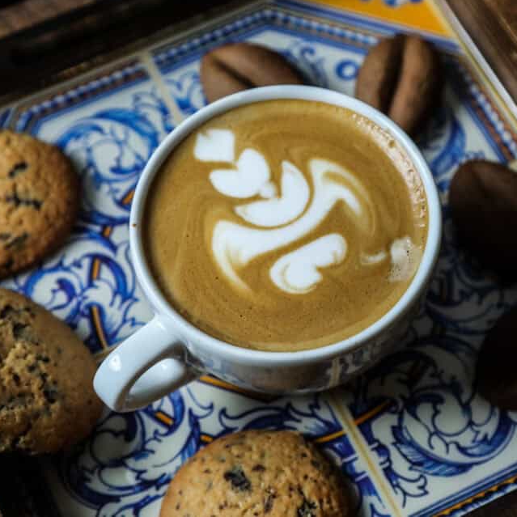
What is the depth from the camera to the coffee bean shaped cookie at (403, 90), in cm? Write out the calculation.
Opposite edges: (425, 39), (377, 109)
Real span parallel to the image plane: about 2.9 cm
Span in pixels = sqrt((425 - 377)^2 + (109 - 39)^2) = 85 px
Focal length: about 1570 px
Distance from the camera = focal length * real span / span in pixels = 1570 * 2.9 / 85 = 53.6 cm
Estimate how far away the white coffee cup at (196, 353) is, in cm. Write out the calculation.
Opposite edges: (130, 246), (441, 246)
Real span parallel to the image plane: about 9.2 cm
Span in pixels = 441 - 130 = 311 px
Distance from the camera = focal length * real span / span in pixels = 1570 * 9.2 / 311 = 46.4 cm
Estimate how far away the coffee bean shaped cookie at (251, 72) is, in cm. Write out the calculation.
Opposite edges: (203, 94), (302, 75)
Real span parallel to the image plane: about 3.4 cm
Span in pixels = sqrt((302 - 203)^2 + (94 - 75)^2) = 101 px
Distance from the camera = focal length * real span / span in pixels = 1570 * 3.4 / 101 = 52.9 cm
